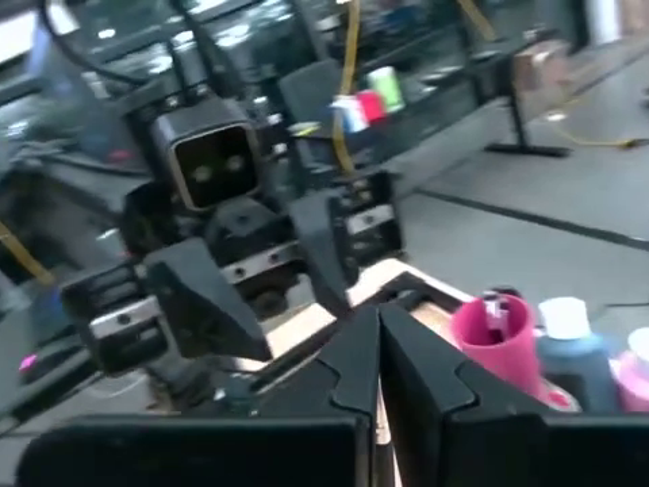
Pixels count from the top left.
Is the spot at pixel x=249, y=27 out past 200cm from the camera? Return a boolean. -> true
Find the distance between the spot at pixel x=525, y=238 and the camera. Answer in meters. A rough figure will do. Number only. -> 2.21
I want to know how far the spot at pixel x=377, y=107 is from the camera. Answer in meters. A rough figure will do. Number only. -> 2.27
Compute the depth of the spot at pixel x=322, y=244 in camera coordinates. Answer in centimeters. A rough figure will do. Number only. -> 21
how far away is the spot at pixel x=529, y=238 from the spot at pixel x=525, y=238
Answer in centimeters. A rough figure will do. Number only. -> 2
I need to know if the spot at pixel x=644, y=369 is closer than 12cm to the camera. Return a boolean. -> false
